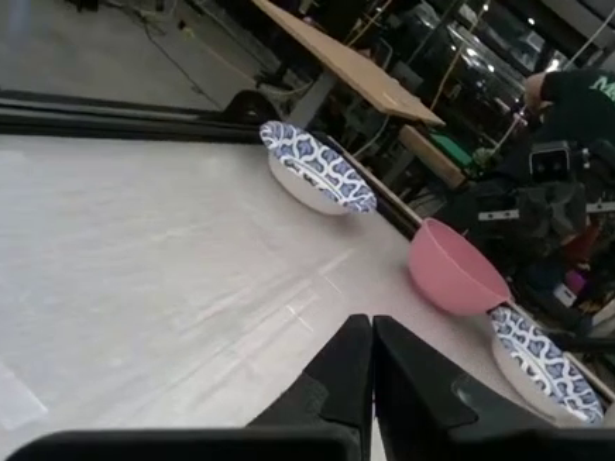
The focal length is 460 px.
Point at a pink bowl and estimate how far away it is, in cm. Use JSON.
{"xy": [457, 279], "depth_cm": 54.7}
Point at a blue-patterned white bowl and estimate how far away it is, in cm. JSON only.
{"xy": [555, 368], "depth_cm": 58.6}
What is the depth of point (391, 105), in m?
1.963
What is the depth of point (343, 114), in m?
2.551
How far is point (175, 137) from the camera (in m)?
0.487
